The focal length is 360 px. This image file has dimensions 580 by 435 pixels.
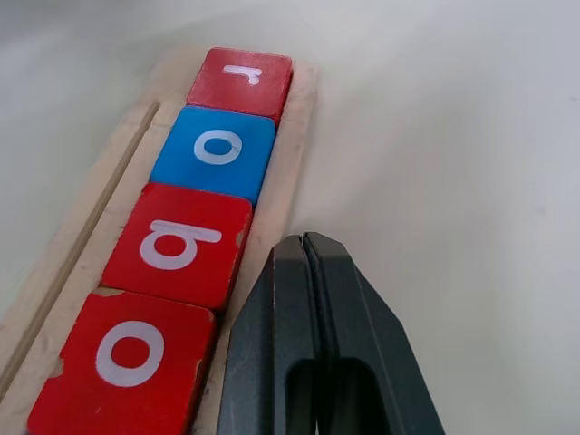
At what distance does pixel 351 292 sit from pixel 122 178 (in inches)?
3.21

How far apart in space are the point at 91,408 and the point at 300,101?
0.108m

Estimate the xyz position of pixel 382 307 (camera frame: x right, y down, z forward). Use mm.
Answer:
(19, 17, 68)

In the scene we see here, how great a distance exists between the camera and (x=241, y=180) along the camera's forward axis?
0.346 feet

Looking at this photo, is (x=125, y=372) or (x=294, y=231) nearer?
(x=125, y=372)

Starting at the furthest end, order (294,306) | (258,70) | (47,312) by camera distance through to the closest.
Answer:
(258,70), (47,312), (294,306)

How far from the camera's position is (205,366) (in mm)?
81

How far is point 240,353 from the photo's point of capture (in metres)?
0.060

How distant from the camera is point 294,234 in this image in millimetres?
111

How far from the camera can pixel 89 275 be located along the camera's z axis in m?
0.093

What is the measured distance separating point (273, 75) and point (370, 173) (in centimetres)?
4.9

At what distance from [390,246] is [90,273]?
0.279 ft

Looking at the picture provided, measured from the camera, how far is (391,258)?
0.353 ft

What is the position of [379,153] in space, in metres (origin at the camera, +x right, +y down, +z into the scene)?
(0.033, -0.023, 0.126)

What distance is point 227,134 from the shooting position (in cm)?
11.3

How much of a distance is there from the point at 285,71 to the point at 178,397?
0.108 metres

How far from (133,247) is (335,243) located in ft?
0.166

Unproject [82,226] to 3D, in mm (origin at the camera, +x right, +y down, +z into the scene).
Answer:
(-58, 3, 100)

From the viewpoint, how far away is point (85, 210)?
10.4cm

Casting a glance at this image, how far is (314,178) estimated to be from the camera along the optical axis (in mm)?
121

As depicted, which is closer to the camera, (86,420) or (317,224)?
(86,420)

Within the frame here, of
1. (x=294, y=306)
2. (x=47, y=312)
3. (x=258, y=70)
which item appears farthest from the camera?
(x=258, y=70)
